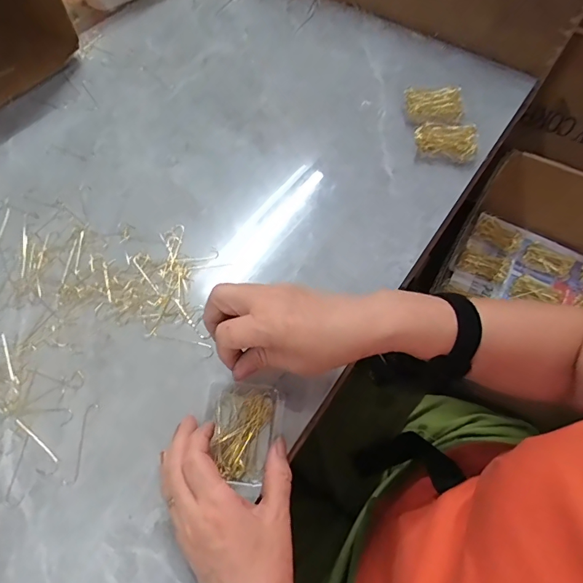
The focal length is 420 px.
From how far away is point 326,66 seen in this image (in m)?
0.614

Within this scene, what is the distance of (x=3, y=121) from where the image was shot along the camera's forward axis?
1.796 feet

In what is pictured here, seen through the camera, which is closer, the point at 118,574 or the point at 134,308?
the point at 118,574

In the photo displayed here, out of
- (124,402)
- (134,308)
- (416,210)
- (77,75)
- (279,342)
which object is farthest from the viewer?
(77,75)

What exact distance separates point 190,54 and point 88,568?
0.632 meters

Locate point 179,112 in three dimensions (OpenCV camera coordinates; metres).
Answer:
(-0.150, -0.240, 0.560)

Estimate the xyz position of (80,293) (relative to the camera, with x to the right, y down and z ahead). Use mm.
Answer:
(-212, 2, 418)

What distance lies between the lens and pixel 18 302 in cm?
41.4

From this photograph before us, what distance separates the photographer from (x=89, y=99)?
57.3cm

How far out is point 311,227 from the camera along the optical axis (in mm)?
464

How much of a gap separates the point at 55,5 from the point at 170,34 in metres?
0.158

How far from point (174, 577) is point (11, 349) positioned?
249 mm

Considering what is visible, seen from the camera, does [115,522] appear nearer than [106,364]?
Yes

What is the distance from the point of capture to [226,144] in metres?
0.541

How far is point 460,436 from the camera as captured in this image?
1.623ft

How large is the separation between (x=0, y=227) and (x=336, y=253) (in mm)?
371

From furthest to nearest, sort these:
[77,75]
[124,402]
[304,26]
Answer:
[304,26], [77,75], [124,402]

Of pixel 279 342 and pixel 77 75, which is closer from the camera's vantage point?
pixel 279 342

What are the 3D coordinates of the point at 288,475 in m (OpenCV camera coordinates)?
(-0.003, 0.137, 0.310)

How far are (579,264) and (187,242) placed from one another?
61.3cm

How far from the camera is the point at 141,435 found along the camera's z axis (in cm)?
35.6

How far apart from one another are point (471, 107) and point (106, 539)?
659 mm

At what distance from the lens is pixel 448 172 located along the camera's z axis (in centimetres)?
51.7
